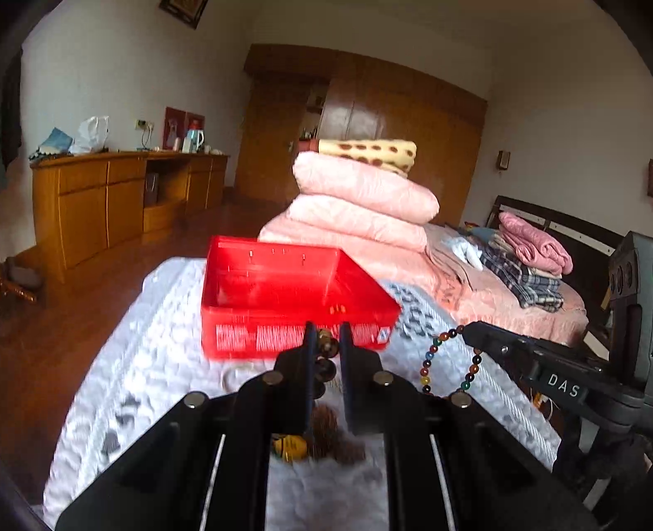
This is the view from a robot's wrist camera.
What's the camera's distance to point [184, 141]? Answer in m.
1.877 metres
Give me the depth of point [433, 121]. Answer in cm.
299.1 centimetres
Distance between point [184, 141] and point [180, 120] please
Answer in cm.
52.2 centimetres
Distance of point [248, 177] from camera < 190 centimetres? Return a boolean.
false
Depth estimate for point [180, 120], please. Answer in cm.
206.6 centimetres
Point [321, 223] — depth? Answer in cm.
106.7 centimetres
